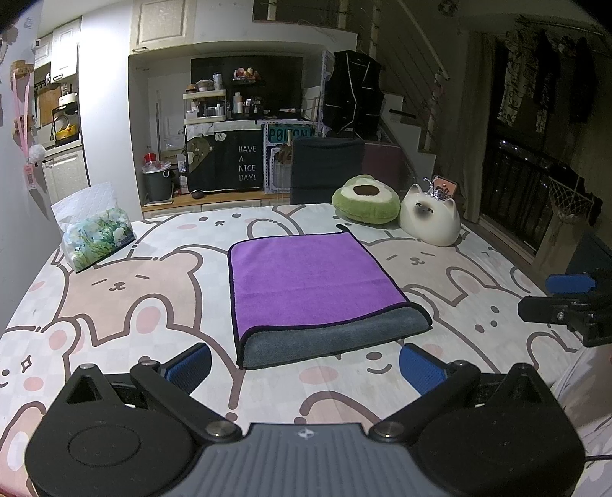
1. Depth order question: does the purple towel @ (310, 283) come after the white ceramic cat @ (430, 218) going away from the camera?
No
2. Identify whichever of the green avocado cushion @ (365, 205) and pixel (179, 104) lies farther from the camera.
Pixel (179, 104)
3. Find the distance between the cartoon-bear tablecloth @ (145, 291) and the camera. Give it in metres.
Roughly 0.46 m
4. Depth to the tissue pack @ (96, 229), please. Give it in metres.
Roughly 0.51 m
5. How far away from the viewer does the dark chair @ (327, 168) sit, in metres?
Roughly 1.36 m
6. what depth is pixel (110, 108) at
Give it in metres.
Roughly 1.44 m
